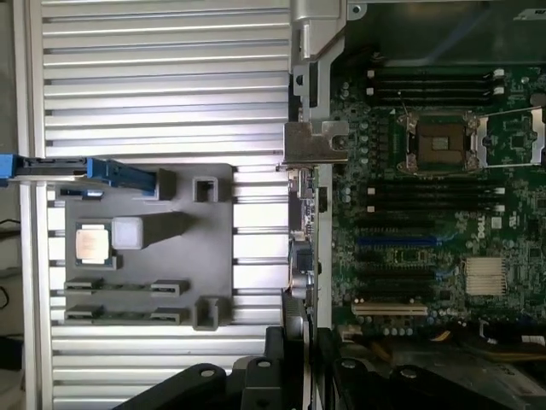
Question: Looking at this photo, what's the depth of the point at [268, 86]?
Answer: 426 millimetres.

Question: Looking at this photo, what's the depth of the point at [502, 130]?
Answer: 397 millimetres.

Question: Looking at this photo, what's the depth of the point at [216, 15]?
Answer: 426 millimetres.

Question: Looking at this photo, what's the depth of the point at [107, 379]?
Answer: 441 millimetres.

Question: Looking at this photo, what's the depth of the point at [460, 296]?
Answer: 401 millimetres.

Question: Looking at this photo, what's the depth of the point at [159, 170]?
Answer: 393 millimetres.

